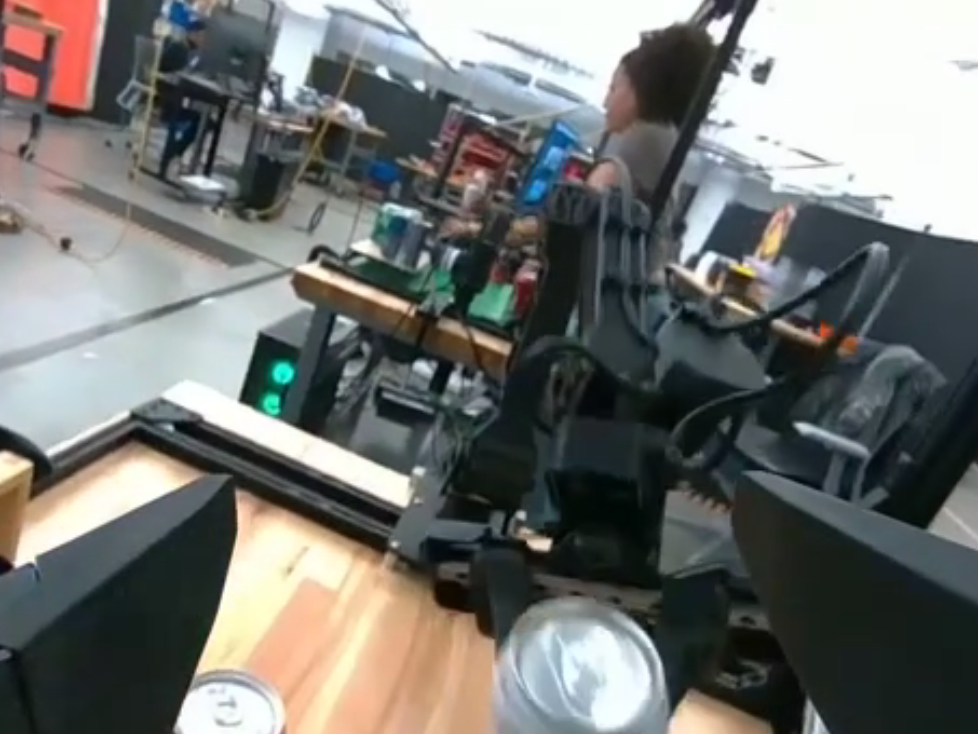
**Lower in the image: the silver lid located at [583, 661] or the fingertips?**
In the image, the silver lid located at [583, 661] appears lower than the fingertips.

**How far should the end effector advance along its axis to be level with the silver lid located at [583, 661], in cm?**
10.5 centimetres from the fingertips.

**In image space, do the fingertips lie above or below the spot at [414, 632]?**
The fingertips appear above the spot at [414, 632] in the photo.

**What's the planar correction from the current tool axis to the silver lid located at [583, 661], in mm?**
You'd move 46 millimetres right and 123 millimetres down.

